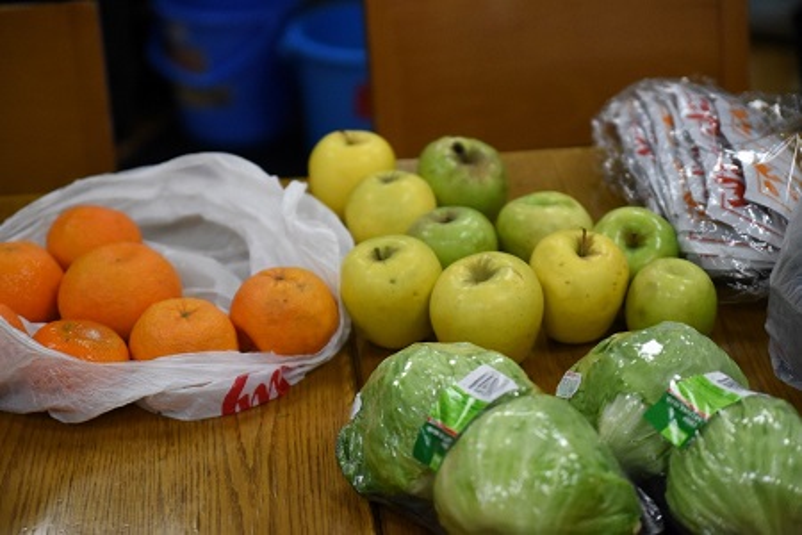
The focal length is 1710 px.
Depth estimate for the orange at 116,284, please.
=> 1.27 meters, roughly.
Find the distance between the point at 63,430 and the camera.
=> Estimated at 1.23 meters.
dist the yellow apple at 580,284 to the orange at 116,284?
=> roughly 0.34 meters
